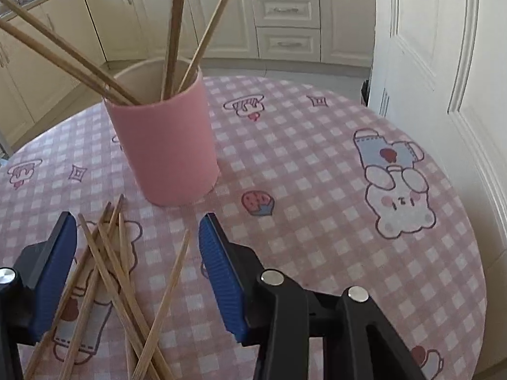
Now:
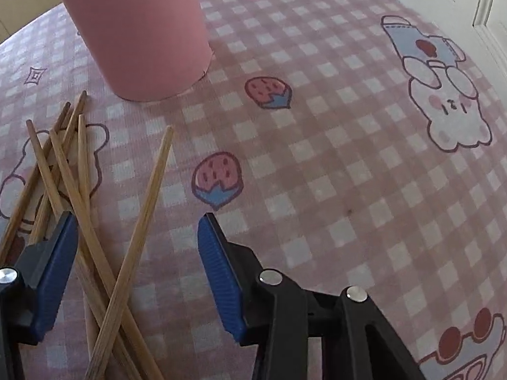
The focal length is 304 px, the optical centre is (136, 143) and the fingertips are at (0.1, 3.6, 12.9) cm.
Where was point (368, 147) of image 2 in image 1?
[326, 241]
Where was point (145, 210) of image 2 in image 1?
[171, 283]
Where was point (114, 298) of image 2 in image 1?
[149, 338]
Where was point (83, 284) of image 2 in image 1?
[126, 330]
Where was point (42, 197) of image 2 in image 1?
[92, 271]
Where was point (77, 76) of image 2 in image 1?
[114, 179]
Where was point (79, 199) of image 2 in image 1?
[122, 274]
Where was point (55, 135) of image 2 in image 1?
[101, 227]
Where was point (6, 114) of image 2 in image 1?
[54, 203]
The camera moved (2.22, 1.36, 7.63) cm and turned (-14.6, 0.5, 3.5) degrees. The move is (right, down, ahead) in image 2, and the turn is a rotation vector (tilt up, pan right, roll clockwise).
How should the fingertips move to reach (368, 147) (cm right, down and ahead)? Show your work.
In image 1: (326, 241)
Lens distortion: too large to triangulate
Depth ≈ 12.6 cm
Right of the camera ≈ 12.3 cm
Down from the camera ≈ 0.2 cm
Offset = (right, down, depth) − fingertips = (12.3, 0.2, 12.6) − (0.1, 3.6, 12.9) = (12.2, -3.4, -0.3) cm
Between the fingers? no
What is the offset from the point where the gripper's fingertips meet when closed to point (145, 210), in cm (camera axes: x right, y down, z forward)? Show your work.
In image 1: (171, 283)
Lens distortion: too large to triangulate
Depth ≈ 13.9 cm
Right of the camera = (x − centre x) × depth ÷ focal length = (145 − 136) × 13.9 ÷ 304 = 0.4 cm
Down from the camera = (y − centre y) × depth ÷ focal length = (210 − 143) × 13.9 ÷ 304 = 3.1 cm
Offset = (right, down, depth) − fingertips = (0.4, 3.1, 13.9) − (0.1, 3.6, 12.9) = (0.3, -0.5, 1.0) cm
Between the fingers? maybe
